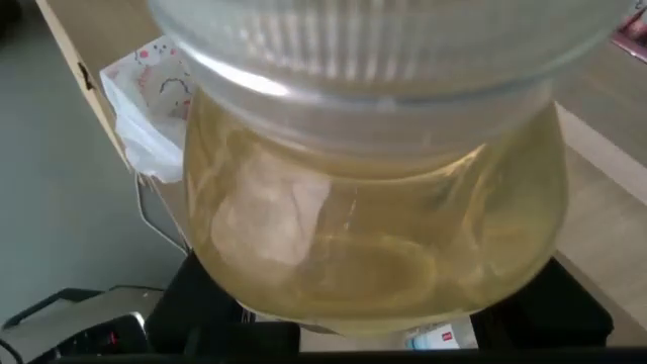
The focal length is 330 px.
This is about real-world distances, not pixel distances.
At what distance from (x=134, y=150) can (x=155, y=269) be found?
789 millimetres

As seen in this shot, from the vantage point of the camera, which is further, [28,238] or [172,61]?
[28,238]

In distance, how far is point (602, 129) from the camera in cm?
36.1

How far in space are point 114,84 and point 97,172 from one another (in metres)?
1.001

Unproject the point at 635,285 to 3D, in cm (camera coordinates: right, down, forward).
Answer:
(43.9, 14.7, 45.7)

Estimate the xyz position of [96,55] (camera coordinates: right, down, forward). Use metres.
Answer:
(-0.424, -0.237, 0.617)

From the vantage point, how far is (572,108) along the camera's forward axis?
0.369 metres

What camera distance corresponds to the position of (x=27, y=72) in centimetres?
141.3

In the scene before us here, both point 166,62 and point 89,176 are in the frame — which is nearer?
point 166,62

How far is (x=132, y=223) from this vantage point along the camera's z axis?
116.9 cm

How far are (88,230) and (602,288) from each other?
137.3 cm

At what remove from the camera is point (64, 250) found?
106.4cm

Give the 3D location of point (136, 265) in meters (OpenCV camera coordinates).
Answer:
(-0.615, 0.282, 1.092)

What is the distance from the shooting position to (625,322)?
0.483m

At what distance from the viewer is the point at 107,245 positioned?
110.6cm

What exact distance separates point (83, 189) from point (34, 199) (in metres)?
0.143

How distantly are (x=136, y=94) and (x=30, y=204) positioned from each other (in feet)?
3.246

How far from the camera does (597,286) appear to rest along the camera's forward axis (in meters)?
0.495

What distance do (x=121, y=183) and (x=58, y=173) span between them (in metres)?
0.222

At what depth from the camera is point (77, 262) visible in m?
1.053

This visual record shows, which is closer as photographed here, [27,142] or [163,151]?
[163,151]
